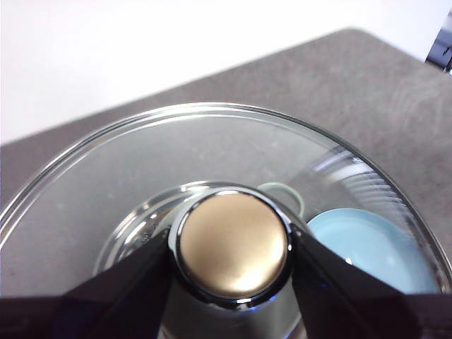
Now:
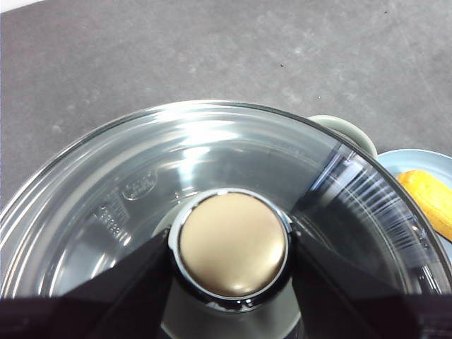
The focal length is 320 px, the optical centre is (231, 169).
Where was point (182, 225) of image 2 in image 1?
moved
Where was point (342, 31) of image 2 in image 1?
hidden
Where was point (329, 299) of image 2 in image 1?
on the gripper
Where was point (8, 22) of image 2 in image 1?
[80, 128]
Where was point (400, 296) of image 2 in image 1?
on the gripper
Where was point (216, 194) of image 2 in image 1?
moved
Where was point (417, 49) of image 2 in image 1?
[363, 139]
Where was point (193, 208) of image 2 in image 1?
moved
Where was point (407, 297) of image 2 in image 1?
on the gripper
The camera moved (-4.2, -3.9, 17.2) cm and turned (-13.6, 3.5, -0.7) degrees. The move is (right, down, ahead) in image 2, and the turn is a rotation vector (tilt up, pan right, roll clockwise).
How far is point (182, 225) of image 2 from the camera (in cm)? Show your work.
In image 1: it moved, so can't triangulate
Estimated depth ≈ 11.0 cm
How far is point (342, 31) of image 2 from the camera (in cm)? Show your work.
In image 1: hidden, so can't triangulate
Estimated depth ≈ 48.7 cm
